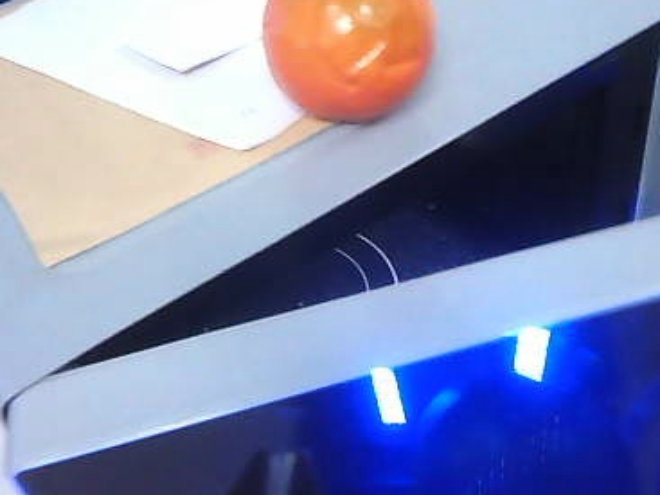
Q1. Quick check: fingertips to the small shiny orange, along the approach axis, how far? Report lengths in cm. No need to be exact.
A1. 25 centimeters

